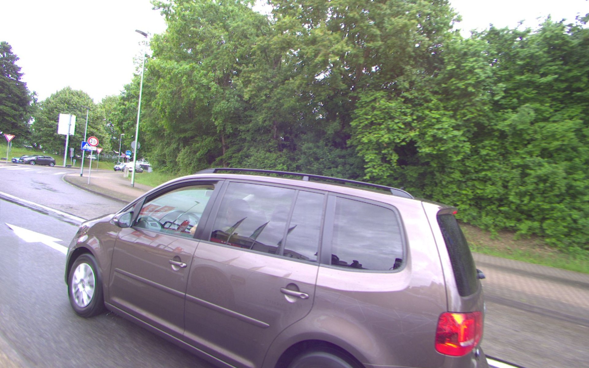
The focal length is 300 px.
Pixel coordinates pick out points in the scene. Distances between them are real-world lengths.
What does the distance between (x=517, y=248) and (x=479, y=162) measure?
141 inches

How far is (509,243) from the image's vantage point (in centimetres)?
1195

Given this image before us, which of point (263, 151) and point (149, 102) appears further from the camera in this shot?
point (149, 102)

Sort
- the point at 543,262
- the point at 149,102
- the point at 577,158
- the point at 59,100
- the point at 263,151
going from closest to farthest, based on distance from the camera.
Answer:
the point at 543,262 < the point at 577,158 < the point at 263,151 < the point at 149,102 < the point at 59,100

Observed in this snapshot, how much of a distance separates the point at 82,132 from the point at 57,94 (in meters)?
8.91

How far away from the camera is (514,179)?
1180cm

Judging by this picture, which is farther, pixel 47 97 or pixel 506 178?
pixel 47 97

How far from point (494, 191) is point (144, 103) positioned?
80.4 ft

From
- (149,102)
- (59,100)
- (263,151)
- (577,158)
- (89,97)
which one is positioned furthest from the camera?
(89,97)

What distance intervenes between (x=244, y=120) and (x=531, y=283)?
19023mm

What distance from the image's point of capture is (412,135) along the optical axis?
11388 millimetres

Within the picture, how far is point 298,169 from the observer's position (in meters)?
20.7

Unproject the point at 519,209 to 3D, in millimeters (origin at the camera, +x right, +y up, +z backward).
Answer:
(9071, -693, -12258)

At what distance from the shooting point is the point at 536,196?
11.5 meters

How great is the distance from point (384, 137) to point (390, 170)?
4.72 feet

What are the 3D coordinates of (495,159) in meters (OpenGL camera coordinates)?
(8.28, 1.31, -12.55)

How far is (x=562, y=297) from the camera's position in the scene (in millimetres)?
6311

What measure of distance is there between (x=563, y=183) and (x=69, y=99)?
241ft

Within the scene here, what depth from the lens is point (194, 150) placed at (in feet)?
82.9

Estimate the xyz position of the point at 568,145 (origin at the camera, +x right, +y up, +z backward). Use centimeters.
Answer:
(1033, 171, -1148)

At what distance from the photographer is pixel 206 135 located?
2489 centimetres

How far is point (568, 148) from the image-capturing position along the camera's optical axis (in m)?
11.4

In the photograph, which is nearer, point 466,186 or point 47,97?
point 466,186
